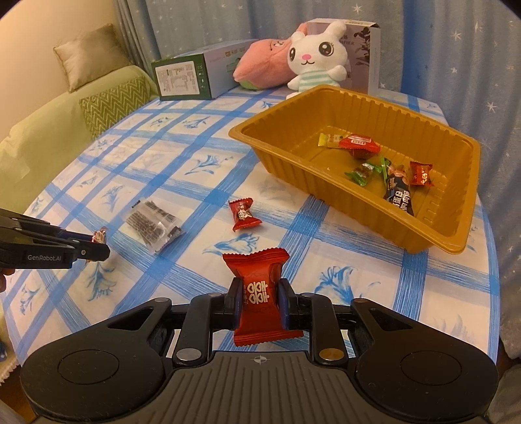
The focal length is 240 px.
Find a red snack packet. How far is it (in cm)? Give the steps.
Pixel: (259, 270)
Edges: (256, 251), (269, 341)
Span in the image = sqrt((269 - 256)^2 + (341 - 251)^2) = 91 px
Physical span: about 5.5 cm
Depth = focal length * physical span / span in the image = 240 * 5.5 / 91 = 14.5 cm
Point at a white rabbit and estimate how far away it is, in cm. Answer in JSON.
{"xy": [317, 58], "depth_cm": 35.0}
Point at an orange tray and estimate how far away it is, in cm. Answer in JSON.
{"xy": [283, 134], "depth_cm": 32.5}
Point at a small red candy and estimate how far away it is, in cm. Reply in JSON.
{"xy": [360, 146], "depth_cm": 27.4}
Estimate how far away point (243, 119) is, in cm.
43.5
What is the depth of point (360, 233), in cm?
23.9
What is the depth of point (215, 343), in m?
0.184
